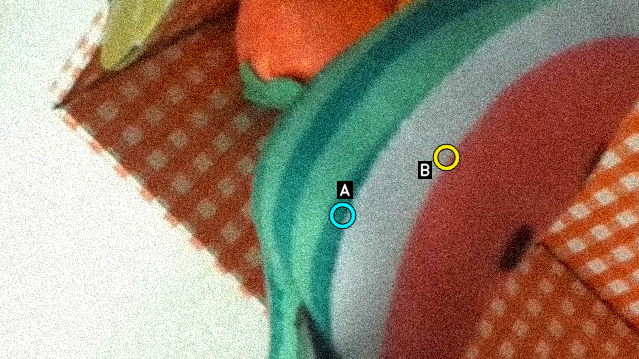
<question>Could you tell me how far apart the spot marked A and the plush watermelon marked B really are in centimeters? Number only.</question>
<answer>1.6</answer>
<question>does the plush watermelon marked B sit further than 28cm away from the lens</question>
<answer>nope</answer>
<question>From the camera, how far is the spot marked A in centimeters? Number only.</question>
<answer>12.6</answer>
